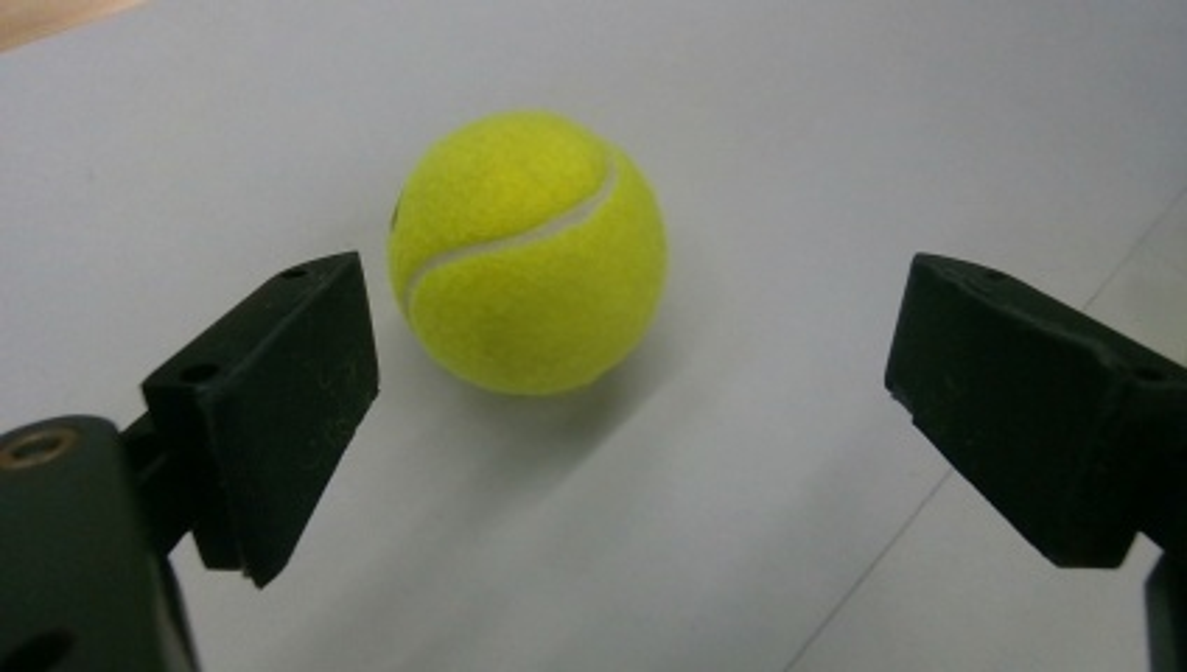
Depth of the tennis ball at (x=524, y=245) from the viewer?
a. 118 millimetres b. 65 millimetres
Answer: a
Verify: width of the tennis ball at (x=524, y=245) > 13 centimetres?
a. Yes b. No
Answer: b
